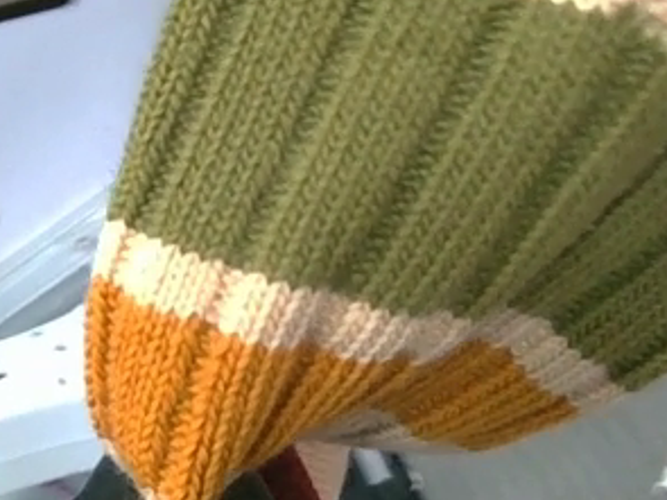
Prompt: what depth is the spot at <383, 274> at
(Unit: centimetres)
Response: Relative to the camera, the spot at <383, 274> sits at a depth of 8.7 cm.

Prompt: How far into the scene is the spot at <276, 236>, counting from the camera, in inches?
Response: In this image, the depth of the spot at <276, 236> is roughly 3.4 in.

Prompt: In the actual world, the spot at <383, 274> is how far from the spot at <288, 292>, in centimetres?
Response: The direct distance between the spot at <383, 274> and the spot at <288, 292> works out to 0.8 cm.

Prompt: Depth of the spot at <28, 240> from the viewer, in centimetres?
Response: The spot at <28, 240> lies at roughly 73.4 cm from the camera.

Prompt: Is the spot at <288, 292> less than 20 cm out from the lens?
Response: yes

